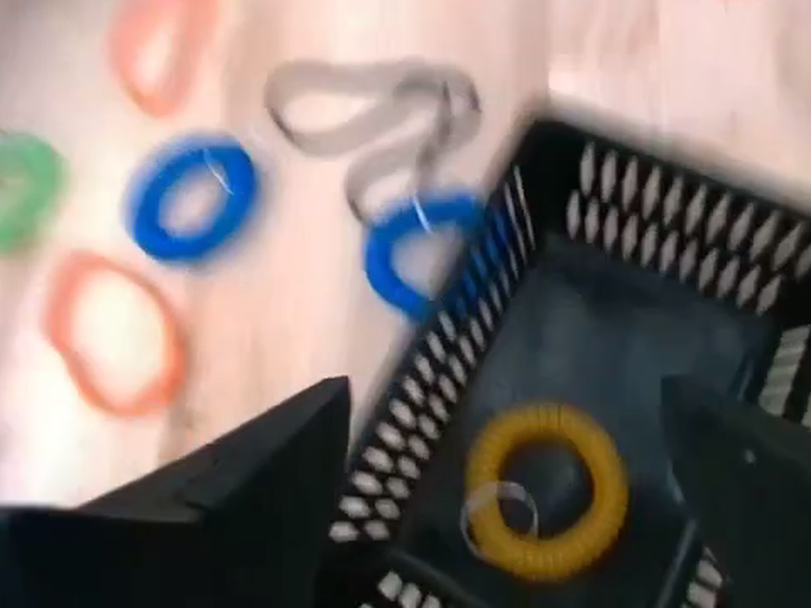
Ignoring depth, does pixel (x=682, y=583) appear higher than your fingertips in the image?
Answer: No.
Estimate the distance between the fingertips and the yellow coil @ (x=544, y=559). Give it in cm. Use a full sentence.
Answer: The distance separating the yellow coil @ (x=544, y=559) from the fingertips is 8.0 centimeters.
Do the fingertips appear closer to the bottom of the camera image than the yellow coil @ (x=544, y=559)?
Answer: No.
